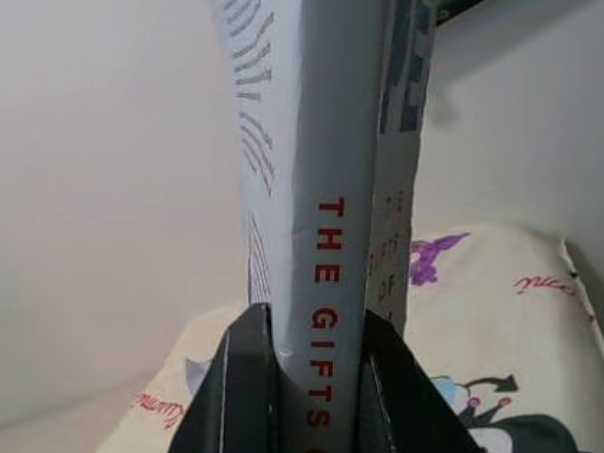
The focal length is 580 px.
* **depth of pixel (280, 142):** 75 mm.
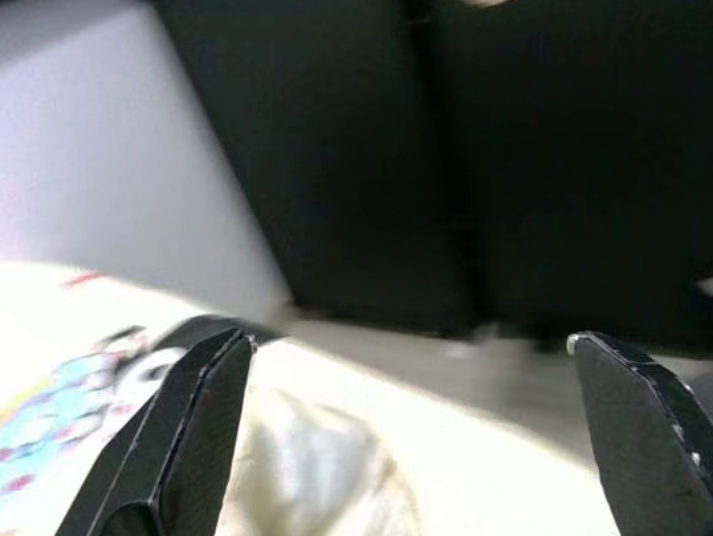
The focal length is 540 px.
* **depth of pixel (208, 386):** 86 mm.
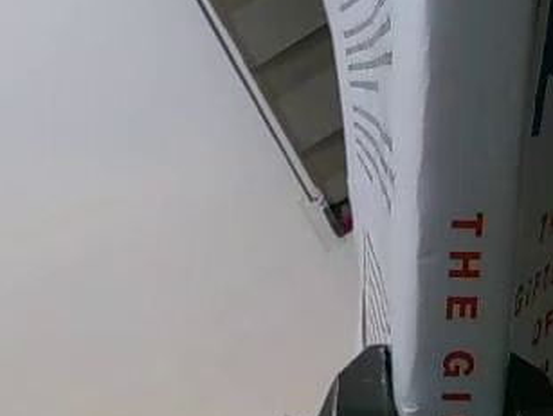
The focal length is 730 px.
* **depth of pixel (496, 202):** 73 mm.
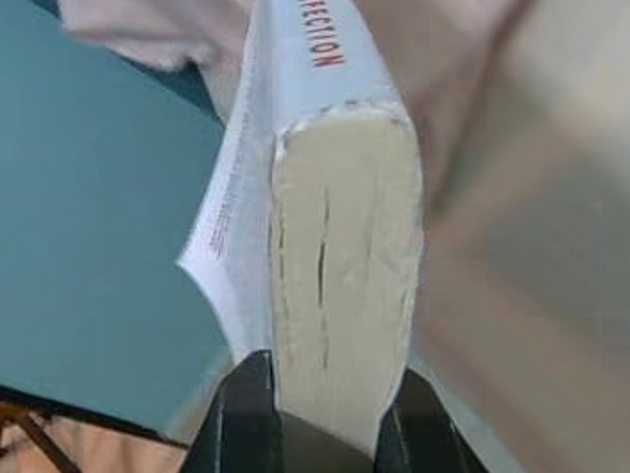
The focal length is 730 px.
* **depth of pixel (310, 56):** 85 mm.
